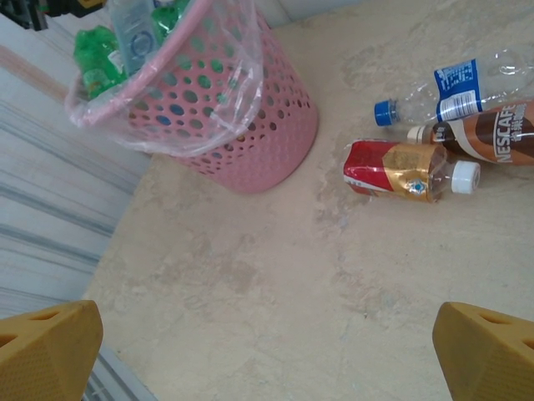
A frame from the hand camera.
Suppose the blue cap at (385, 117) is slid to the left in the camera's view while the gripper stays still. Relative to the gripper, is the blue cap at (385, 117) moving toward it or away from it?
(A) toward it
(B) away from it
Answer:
A
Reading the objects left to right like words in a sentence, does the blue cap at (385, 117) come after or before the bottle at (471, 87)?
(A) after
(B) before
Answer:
B
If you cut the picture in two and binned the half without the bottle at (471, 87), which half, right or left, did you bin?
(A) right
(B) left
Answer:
B
